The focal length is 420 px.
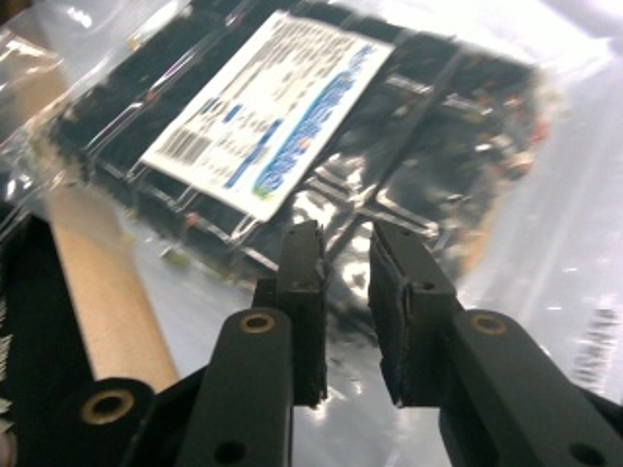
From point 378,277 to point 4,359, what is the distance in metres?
0.21

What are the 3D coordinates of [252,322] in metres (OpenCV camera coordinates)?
(-0.010, 0.015, 0.072)

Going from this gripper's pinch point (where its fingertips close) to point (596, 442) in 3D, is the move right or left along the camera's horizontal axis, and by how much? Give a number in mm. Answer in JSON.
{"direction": "right", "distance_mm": 23}

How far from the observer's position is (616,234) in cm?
15.0

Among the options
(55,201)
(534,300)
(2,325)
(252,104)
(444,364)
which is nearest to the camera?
(444,364)

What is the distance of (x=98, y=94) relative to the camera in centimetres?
18.7

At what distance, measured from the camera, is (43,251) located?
245mm

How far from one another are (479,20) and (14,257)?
28.5 cm

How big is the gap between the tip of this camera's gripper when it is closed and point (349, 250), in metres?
0.02

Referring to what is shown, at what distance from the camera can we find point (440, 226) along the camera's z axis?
0.14 metres

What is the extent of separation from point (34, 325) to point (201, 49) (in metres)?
0.17

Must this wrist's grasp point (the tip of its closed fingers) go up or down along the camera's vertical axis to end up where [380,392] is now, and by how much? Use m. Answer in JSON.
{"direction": "down", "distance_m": 0.043}

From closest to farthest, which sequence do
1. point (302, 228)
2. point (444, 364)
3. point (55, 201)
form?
1. point (444, 364)
2. point (302, 228)
3. point (55, 201)

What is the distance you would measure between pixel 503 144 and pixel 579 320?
6.4 centimetres

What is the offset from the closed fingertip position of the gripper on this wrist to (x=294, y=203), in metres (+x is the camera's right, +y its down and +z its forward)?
(-0.014, -0.017, 0.033)

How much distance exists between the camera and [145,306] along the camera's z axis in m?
0.17

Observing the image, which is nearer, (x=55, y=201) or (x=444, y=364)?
(x=444, y=364)

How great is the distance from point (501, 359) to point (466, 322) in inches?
0.40

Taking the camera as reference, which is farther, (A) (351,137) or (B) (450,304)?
(A) (351,137)

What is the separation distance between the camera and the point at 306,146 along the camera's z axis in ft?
0.51

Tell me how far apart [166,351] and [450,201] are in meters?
0.12

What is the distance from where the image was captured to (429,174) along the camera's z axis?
0.15 metres

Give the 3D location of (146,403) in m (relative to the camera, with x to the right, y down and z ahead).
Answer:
(-0.022, 0.023, 0.056)

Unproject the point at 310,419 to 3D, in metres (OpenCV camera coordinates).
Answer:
(0.000, 0.059, 0.133)

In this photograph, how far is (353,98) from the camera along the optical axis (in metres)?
0.16

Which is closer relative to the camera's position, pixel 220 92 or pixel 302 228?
pixel 302 228

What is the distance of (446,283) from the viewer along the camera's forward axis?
0.08 m
